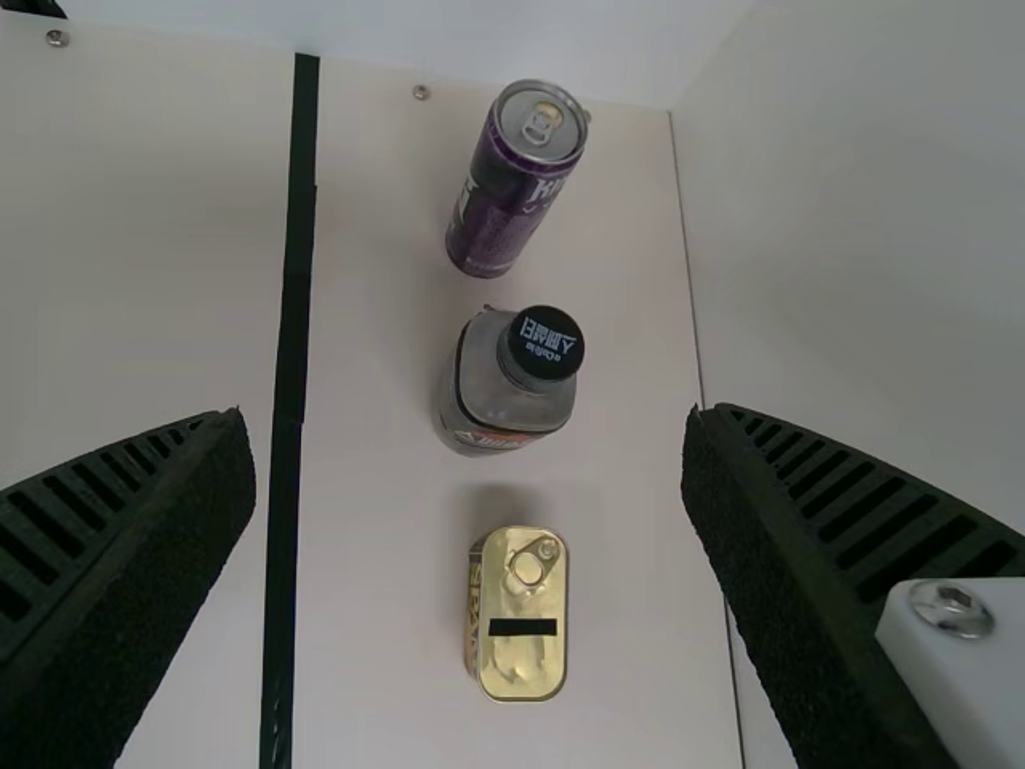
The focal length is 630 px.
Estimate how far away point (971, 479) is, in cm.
29.8
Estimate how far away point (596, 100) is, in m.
0.552
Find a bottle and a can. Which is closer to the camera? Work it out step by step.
Bottle: pixel (510, 372), depth ≈ 29.9 cm
Can: pixel (532, 143), depth ≈ 34.3 cm
Compare the depths: 29.9 < 34.3
Closer to the camera: bottle
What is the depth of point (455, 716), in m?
0.397
